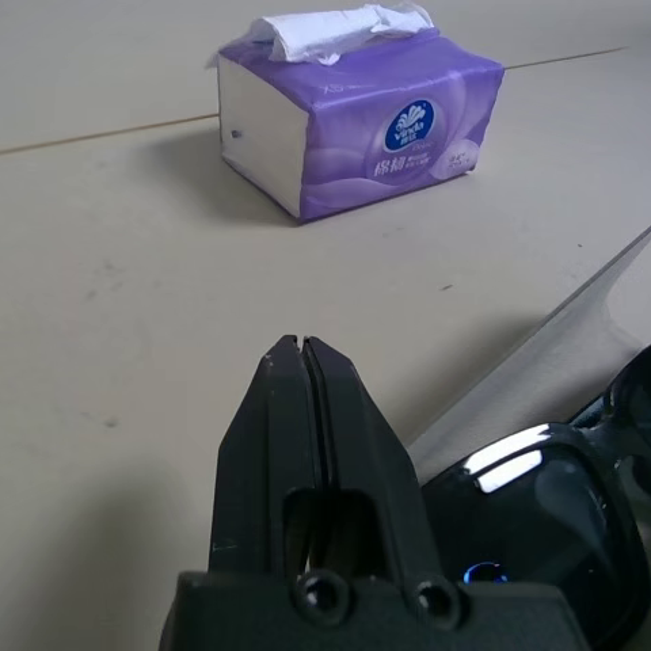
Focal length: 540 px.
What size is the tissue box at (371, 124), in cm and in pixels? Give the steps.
Actual size: about 14.7 cm
Edges: (222, 136), (490, 116)
Size in pixels = sqrt((490 - 222)^2 + (136 - 116)^2) = 269 px
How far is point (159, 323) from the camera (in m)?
0.22
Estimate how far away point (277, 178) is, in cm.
27.4
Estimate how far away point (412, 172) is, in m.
0.28
